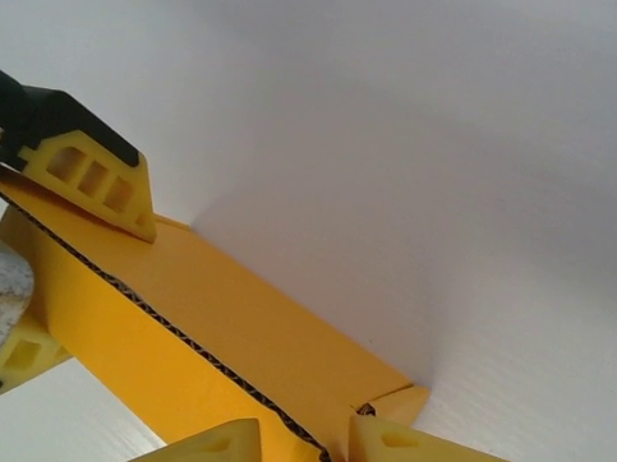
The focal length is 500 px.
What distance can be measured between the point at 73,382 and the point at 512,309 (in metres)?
0.230

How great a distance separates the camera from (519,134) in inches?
8.76

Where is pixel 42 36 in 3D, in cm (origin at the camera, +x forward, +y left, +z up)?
(35.1, 18.8, 13.7)

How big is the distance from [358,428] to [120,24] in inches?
12.74

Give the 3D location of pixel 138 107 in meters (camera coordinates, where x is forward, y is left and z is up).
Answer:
(0.303, 0.103, 0.075)

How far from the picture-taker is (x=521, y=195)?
216mm

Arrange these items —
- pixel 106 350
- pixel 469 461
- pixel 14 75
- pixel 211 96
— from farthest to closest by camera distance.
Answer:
pixel 14 75 > pixel 211 96 > pixel 106 350 > pixel 469 461

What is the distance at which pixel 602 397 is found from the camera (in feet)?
0.614

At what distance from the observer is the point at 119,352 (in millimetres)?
124

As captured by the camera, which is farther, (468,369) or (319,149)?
(319,149)

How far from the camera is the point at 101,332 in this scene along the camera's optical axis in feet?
0.418

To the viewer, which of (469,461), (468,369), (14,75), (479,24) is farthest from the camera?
(14,75)

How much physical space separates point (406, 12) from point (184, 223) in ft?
0.519

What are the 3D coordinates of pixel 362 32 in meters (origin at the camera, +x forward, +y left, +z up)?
(0.262, -0.028, 0.103)

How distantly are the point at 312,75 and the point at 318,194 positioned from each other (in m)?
0.066

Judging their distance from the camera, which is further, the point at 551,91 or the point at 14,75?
the point at 14,75

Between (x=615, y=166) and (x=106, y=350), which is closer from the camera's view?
(x=106, y=350)

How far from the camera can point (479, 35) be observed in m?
0.240

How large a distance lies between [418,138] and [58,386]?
0.235m

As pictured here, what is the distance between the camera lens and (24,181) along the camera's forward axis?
0.163 metres

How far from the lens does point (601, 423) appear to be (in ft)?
0.608

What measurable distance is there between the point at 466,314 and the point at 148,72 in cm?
23.3

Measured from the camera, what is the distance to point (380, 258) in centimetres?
23.0
